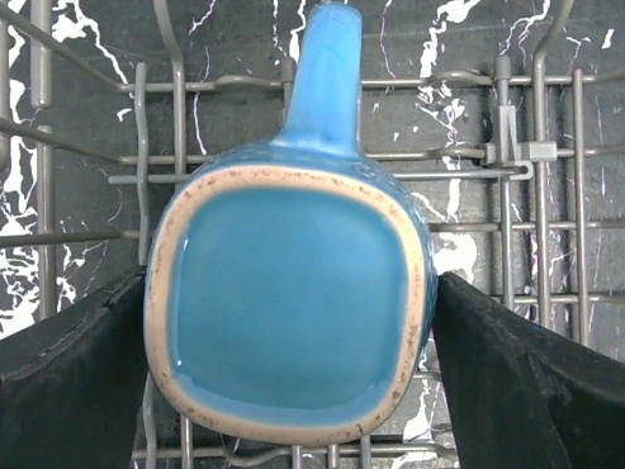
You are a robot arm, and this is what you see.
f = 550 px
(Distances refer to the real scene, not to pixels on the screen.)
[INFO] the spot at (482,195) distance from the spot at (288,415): 14.7 centimetres
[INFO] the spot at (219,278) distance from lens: 10.0 centimetres
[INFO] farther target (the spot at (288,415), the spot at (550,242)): The spot at (550,242)
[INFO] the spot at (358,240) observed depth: 9.9 centimetres
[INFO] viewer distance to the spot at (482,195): 22.1 centimetres
